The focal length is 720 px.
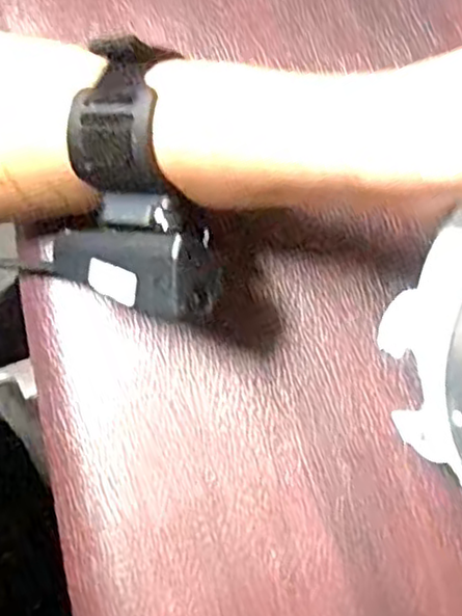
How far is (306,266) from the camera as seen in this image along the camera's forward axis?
12.73 inches

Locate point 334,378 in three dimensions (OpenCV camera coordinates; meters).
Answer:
(0.045, 0.029, 0.315)

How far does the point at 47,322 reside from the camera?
33.0 cm

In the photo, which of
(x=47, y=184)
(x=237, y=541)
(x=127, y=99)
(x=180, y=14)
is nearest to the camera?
(x=127, y=99)

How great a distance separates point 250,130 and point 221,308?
109 millimetres

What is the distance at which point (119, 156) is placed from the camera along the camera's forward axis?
252 millimetres

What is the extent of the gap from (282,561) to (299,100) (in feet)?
0.597

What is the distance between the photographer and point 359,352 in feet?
1.036

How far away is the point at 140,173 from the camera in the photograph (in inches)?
10.16

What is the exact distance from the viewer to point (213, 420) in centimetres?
31.8

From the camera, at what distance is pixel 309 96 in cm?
22.3

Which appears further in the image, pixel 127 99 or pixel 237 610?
pixel 237 610

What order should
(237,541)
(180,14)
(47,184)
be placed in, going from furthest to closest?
(180,14) → (237,541) → (47,184)

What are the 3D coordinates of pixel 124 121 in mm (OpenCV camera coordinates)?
(-37, -65, 246)

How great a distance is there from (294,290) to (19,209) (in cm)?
12.2

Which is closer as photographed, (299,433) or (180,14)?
(299,433)

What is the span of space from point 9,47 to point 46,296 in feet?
0.357

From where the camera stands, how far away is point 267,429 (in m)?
0.315

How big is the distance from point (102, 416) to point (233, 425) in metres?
0.056

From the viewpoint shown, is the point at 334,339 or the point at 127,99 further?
the point at 334,339

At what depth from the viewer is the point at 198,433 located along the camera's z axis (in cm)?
31.7

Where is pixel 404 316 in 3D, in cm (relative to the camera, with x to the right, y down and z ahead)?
(6.2, 0.2, 25.6)

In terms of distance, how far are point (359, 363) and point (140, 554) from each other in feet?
0.379
